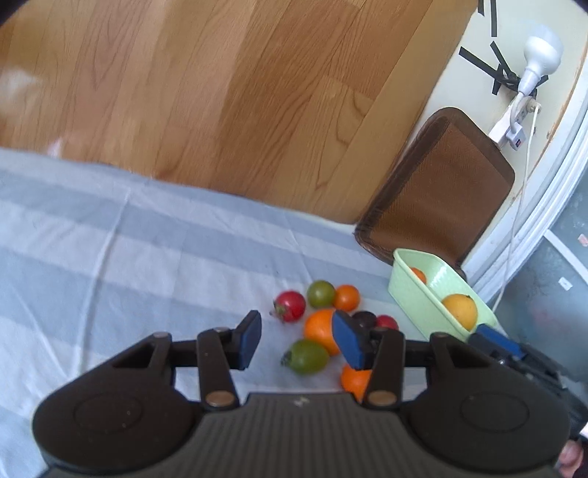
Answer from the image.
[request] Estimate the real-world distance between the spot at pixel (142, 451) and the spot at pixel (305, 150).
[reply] Estimated: 41 centimetres.
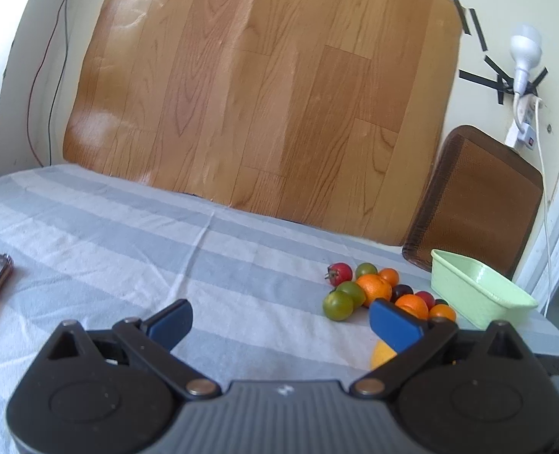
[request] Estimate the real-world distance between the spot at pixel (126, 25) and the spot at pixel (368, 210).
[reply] Estimated: 64 centimetres.
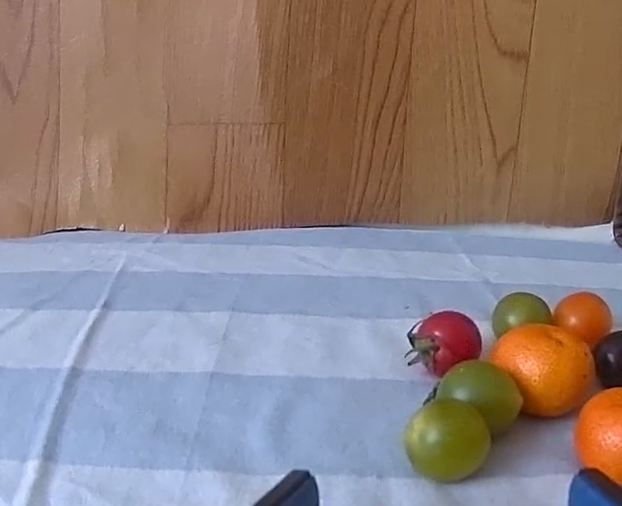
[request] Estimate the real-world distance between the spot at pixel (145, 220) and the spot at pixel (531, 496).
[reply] Estimated: 37 centimetres.
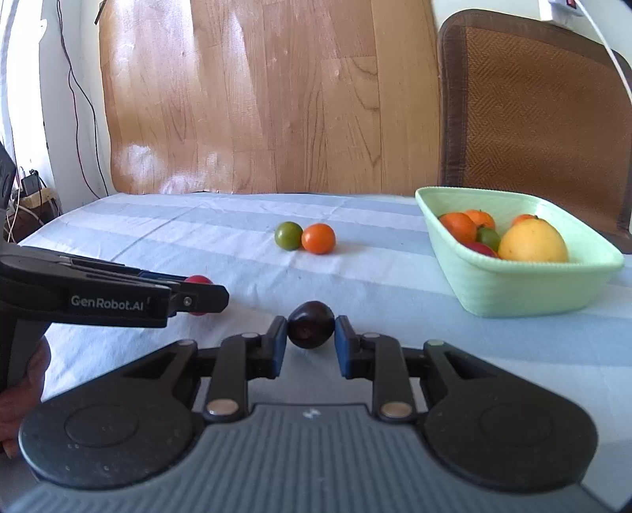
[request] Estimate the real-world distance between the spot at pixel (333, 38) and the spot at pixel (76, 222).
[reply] Estimated: 58 centimetres.
